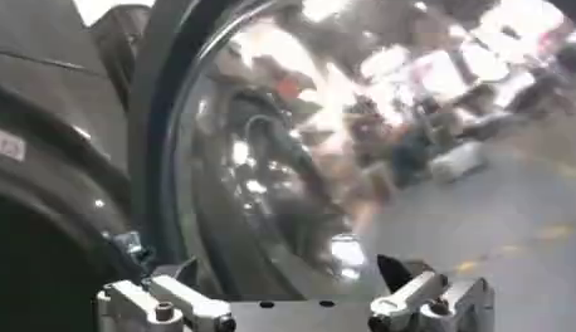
> Which is further into the scene, the point at (105, 27) or the point at (34, 55)?
The point at (105, 27)
> Give me the range from the camera to the point at (106, 25).
66.3 cm
> Along the viewing direction, how far away is the point at (47, 57)?
47.9 cm
> What depth does the camera see the point at (52, 77) at?
47.0 cm
> Checking: how far is the point at (27, 44) from my camera right now?
45.7 cm
